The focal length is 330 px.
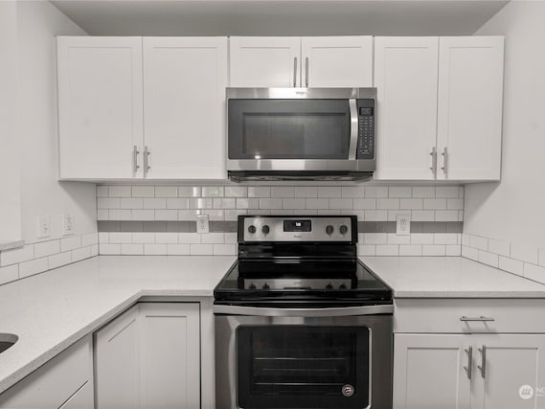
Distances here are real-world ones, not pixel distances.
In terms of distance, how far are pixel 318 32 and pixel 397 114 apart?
2.30ft

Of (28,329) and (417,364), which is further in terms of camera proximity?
(417,364)

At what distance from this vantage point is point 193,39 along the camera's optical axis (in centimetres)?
172

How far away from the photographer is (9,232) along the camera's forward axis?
1.54 meters

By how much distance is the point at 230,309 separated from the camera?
1.38 metres

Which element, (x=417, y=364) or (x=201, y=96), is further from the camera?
(x=201, y=96)

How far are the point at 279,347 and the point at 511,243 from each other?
1249mm

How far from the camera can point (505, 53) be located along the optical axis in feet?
5.48

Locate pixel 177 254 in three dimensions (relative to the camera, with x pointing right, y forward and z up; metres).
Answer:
(-0.60, 2.11, -0.32)

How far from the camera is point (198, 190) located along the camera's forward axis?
209 cm

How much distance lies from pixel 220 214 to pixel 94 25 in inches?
51.1

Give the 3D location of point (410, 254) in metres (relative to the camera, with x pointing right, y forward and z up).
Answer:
(0.88, 2.06, -0.32)

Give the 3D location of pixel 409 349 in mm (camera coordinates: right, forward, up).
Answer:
(582, 1377, -614)

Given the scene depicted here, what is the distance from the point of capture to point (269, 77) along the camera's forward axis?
5.57 ft

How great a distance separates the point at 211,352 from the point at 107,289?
0.51 meters

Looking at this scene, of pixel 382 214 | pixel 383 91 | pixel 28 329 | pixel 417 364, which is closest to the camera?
pixel 28 329

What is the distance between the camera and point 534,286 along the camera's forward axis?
4.47 feet

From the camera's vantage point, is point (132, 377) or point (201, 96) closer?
point (132, 377)

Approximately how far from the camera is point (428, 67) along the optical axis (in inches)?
66.1

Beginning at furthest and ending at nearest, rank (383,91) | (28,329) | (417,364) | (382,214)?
1. (382,214)
2. (383,91)
3. (417,364)
4. (28,329)

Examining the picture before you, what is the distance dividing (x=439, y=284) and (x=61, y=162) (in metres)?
1.96

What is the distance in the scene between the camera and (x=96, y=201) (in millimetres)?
2107

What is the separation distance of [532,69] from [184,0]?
169cm
